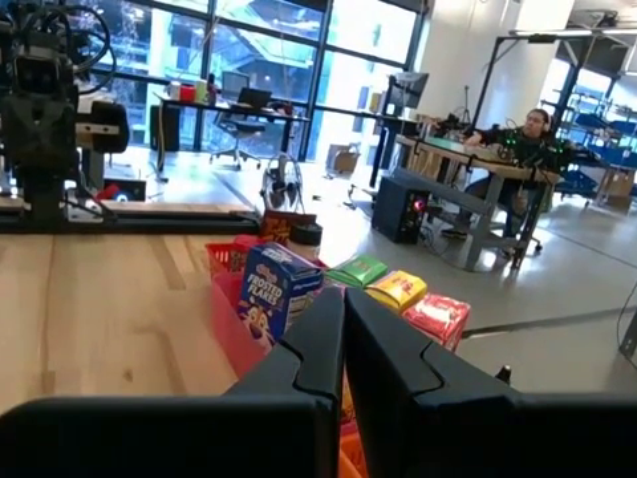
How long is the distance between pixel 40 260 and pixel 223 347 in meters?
0.309

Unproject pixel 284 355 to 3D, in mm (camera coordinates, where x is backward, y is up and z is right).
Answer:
(-70, -19, -5)

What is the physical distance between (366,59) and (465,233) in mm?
2576

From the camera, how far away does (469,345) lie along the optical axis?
229.8 cm

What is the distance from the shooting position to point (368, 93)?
5.352 m

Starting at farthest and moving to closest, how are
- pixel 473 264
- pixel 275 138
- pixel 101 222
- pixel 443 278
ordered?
pixel 275 138 > pixel 473 264 > pixel 443 278 > pixel 101 222

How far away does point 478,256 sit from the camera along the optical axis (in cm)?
343.7

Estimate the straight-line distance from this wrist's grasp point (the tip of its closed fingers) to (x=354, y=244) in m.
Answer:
3.341

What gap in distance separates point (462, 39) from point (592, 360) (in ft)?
12.860

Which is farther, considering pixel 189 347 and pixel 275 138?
pixel 275 138

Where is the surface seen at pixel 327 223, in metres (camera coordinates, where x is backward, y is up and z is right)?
(-3.783, 0.134, 0.073)

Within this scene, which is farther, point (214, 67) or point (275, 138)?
point (275, 138)

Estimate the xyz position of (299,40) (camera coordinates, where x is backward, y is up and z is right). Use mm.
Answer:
(-4824, 2230, -218)

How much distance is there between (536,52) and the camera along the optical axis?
4807 mm

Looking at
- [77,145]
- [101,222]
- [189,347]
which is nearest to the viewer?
[189,347]

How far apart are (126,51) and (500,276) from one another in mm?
4019

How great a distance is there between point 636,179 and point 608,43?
5.428ft

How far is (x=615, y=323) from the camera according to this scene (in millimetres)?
2947

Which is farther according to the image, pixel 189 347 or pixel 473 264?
pixel 473 264

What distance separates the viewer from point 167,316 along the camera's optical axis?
51.4 centimetres

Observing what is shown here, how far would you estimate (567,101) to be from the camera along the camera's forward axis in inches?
182.57

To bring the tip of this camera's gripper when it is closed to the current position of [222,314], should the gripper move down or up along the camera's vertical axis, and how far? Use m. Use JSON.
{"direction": "down", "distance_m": 0.063}

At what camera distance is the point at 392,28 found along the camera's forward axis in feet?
17.231

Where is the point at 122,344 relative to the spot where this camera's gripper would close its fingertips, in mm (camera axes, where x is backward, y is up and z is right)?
(-339, -93, -214)

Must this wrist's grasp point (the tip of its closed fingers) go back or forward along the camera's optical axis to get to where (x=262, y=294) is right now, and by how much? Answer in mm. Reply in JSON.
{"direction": "forward", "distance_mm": 310}

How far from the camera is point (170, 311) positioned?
0.525 metres

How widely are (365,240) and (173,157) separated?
2437mm
